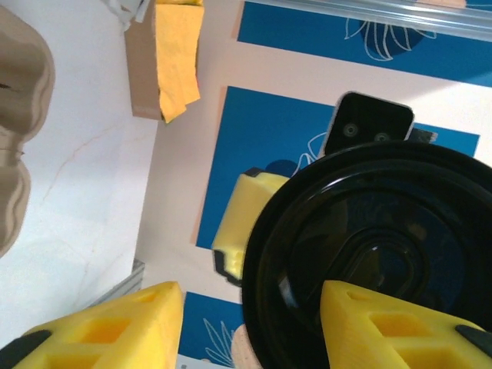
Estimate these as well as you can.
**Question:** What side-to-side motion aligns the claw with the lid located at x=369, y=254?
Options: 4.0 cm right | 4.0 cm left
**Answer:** 4.0 cm right

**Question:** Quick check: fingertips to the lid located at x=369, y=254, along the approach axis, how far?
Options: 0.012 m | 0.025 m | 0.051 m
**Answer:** 0.012 m

